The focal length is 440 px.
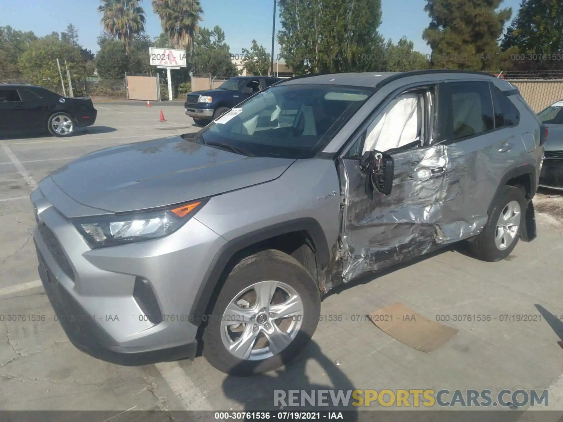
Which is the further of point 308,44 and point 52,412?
point 308,44

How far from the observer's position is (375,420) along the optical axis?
8.49 ft

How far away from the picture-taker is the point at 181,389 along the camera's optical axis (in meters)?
2.76

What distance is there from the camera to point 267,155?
3061 millimetres

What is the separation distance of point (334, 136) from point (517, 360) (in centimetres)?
205

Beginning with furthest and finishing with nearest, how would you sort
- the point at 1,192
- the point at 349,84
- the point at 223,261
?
the point at 1,192 > the point at 349,84 > the point at 223,261

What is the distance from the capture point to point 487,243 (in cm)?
449

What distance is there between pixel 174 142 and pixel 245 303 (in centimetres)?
166

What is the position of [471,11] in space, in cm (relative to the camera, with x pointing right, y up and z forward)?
(1337, 1405, 3123)

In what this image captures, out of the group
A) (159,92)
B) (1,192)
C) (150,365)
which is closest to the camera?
(150,365)

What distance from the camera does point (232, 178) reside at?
263cm

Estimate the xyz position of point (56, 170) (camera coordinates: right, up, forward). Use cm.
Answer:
(-166, 30, 327)

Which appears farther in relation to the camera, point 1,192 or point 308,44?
point 308,44

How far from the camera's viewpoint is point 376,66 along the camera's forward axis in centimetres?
2391

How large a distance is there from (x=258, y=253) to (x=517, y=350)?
208 cm

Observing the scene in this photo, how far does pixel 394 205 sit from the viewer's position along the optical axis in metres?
3.40

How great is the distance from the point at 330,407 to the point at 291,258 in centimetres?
94

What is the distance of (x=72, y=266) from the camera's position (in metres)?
2.37

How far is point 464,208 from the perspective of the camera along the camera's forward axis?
3.98 metres

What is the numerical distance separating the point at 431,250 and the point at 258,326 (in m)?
1.86

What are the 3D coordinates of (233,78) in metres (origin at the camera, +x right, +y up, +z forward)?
(-1.77, 4.93, 16.45)

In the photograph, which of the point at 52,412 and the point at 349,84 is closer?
the point at 52,412

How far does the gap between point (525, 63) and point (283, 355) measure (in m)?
34.7
